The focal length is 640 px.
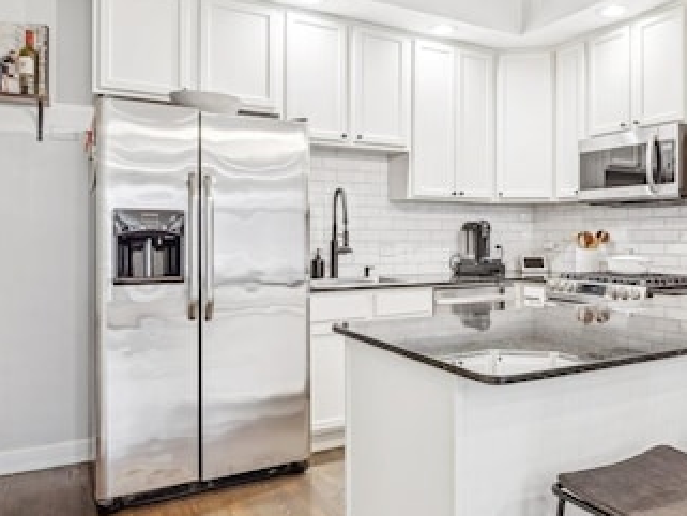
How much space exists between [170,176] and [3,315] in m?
1.25

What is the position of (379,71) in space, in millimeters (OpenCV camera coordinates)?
(250, -1177, 4039)

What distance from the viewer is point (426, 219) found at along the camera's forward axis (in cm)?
453

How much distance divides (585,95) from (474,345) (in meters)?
3.00

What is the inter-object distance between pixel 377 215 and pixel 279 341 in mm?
1392

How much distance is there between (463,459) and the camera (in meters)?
1.44

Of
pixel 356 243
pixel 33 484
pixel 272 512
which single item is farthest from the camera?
pixel 356 243

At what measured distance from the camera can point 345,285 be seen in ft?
12.0

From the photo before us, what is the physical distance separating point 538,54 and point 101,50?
2.78 meters

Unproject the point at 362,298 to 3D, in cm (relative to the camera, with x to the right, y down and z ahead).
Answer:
(13, 23, 364)

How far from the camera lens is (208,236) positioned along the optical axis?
3.13 metres

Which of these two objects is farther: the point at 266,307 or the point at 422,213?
the point at 422,213

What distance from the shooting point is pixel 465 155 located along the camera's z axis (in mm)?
4307

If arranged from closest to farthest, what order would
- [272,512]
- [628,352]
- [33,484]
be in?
[628,352] → [272,512] → [33,484]

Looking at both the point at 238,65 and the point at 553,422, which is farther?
the point at 238,65

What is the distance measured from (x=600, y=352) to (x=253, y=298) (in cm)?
205

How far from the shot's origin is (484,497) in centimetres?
147

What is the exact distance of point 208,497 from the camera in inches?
124

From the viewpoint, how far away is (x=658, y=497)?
1327mm

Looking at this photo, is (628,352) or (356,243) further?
(356,243)

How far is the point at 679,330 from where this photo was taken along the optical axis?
174 centimetres

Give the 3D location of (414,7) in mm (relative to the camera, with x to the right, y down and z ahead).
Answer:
(438, -1500, 3781)

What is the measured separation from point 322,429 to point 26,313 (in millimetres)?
1627
